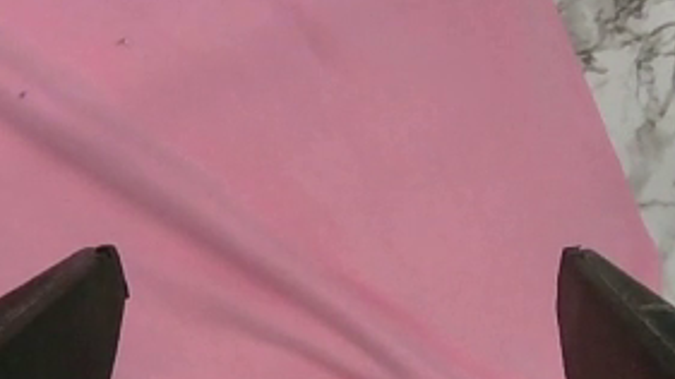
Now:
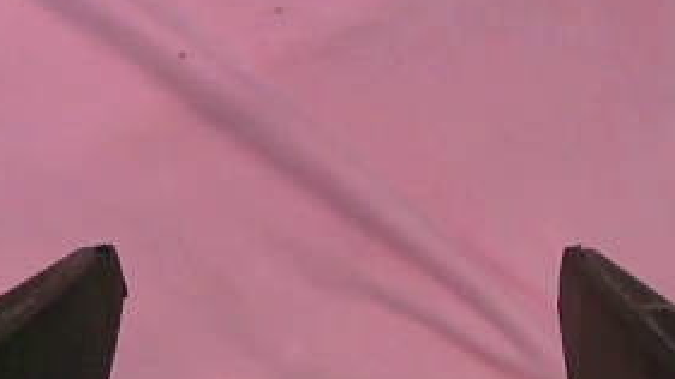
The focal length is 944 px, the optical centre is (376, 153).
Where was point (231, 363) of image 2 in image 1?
out of view
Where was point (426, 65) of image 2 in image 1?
[284, 94]
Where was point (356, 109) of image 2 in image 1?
[214, 140]
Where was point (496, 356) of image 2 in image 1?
out of view
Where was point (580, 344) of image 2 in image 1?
on the gripper
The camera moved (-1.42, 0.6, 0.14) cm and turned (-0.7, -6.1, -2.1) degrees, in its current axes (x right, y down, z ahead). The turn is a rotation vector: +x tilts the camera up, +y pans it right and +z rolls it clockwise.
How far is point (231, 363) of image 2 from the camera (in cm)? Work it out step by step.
In image 1: out of view, so can't triangulate
Depth ≈ 32.4 cm
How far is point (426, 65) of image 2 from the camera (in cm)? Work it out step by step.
In image 1: (284, 94)
Lens distortion: small
With the camera's turn undone = (284, 94) rotated by (0.7, 6.1, 2.1) degrees = (387, 81)
Shift in x = 387 - 426 = -39 px
Pixels from centre = 387 - 376 = 11 px
Depth = (focal length × move right - pixels from centre × move ahead) / shift = (944 × (-1.42) - 11 × 0.14) / (-39) = (-1340.48 - 1.54) / (-39) = -1342.02 / (-39) = 34.4 cm
